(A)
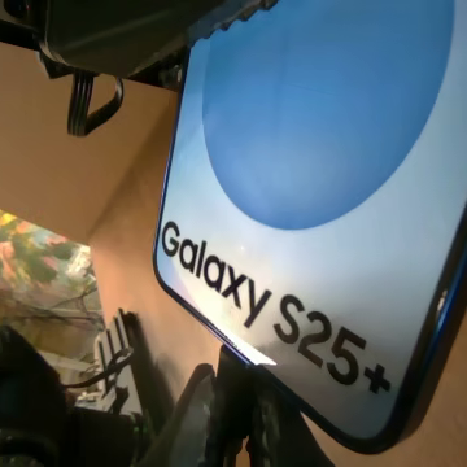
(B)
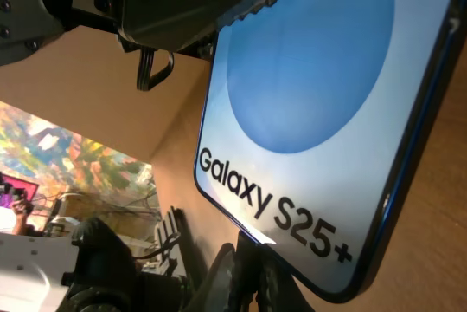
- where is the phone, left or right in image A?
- right
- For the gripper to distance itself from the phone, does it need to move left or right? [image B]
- left
